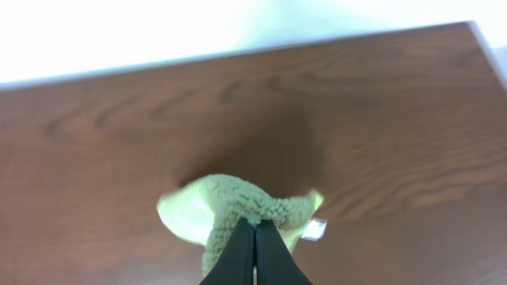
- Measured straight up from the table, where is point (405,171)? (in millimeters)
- about 0mm
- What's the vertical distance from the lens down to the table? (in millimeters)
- about 444mm
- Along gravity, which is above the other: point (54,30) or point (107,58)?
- point (54,30)
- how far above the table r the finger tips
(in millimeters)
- about 343mm
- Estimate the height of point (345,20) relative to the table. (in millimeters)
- about 36mm
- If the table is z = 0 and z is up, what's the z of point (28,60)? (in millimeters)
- about 41mm
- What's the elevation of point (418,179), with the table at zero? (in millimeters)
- about 0mm
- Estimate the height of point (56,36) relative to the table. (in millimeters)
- about 84mm
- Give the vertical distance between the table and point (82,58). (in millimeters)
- about 29mm
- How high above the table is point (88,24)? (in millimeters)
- about 100mm
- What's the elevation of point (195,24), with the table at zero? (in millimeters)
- about 71mm
